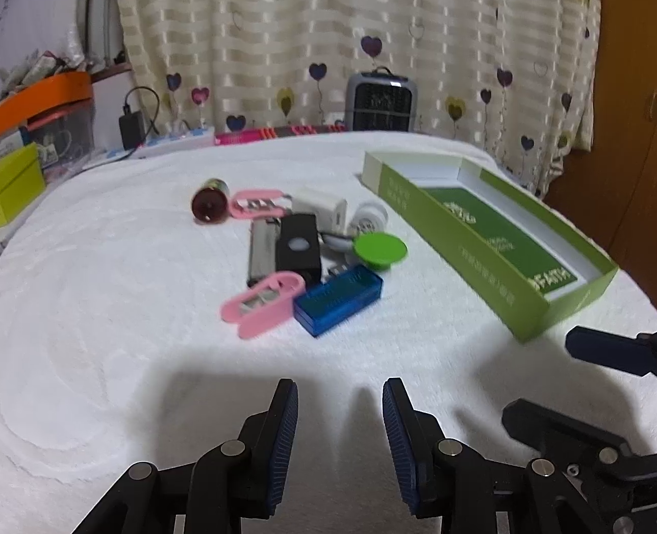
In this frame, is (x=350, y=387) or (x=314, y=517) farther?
(x=350, y=387)

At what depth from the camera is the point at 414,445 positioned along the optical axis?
0.238 feet

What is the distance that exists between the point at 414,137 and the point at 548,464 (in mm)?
500

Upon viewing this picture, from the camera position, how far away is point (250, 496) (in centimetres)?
5.8

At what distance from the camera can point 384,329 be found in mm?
174

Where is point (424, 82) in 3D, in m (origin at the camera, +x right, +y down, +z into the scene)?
(0.257, -0.519, 0.735)

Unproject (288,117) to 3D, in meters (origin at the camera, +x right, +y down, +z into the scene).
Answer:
(-0.097, -0.369, 0.707)

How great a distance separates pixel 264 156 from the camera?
1.265 ft

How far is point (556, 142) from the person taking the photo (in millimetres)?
758

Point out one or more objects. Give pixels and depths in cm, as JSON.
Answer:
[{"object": "white-covered counter", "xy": [83, 369], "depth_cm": 13.5}]

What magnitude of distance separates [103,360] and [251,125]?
673 millimetres

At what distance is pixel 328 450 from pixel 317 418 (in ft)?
0.053

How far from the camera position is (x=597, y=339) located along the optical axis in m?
0.117

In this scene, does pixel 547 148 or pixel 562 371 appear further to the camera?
pixel 547 148

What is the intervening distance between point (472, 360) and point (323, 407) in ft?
0.288

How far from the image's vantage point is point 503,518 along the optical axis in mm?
81

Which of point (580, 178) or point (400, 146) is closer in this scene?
point (400, 146)

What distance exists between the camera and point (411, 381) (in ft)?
0.482
